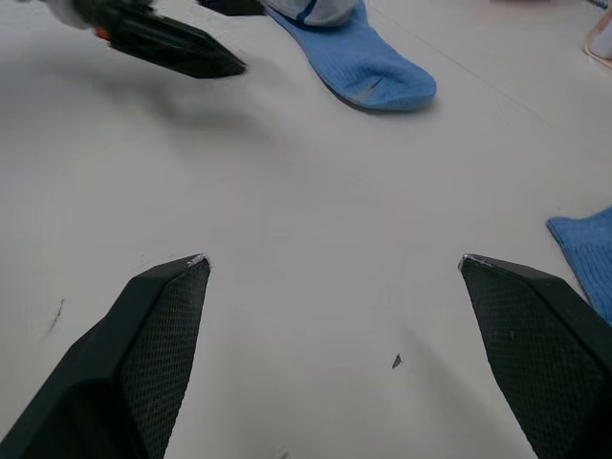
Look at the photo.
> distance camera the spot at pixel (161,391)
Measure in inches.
3 inches.
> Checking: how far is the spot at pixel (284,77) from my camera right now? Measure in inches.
11 inches.
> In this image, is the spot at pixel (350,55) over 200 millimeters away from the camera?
Yes.
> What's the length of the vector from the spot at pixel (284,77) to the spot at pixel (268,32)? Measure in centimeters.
7 centimeters.
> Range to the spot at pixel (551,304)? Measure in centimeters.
7 centimeters.
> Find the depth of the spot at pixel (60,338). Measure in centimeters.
16 centimeters.
